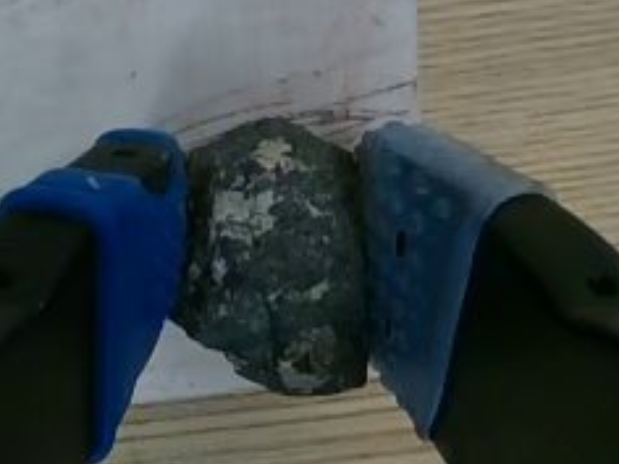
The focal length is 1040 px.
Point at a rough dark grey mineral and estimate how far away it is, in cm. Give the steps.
Position in the image: (274, 281)
Opposite edges: (187, 256), (363, 256)
Size in pixels = 363 - 187 = 176 px
Real size ~ 2.2 cm
Distance = focal length * real size / size in pixels = 1040 * 2.2 / 176 = 13.0 cm
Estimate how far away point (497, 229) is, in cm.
10.1
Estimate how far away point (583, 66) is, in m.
0.12
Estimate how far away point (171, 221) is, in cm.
12.4
